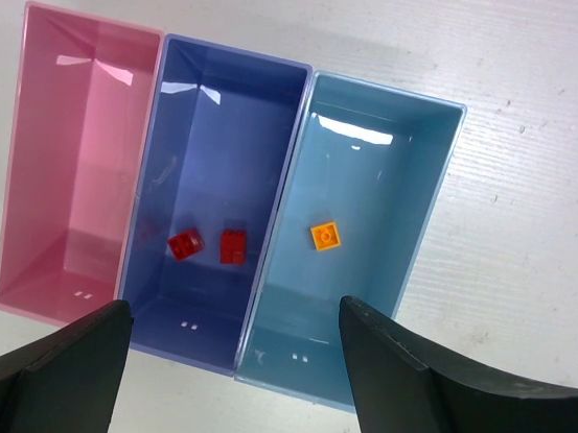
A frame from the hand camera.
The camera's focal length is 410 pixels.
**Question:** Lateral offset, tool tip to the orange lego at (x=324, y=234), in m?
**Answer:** Right by 0.06 meters

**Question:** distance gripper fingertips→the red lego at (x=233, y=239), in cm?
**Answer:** 12 centimeters

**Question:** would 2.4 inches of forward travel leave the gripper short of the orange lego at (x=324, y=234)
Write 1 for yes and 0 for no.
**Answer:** 1

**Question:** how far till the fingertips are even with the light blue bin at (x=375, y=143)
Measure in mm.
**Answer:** 141 millimeters

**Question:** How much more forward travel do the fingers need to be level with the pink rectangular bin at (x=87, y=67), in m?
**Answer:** 0.18 meters

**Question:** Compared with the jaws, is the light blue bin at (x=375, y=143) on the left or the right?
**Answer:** Right

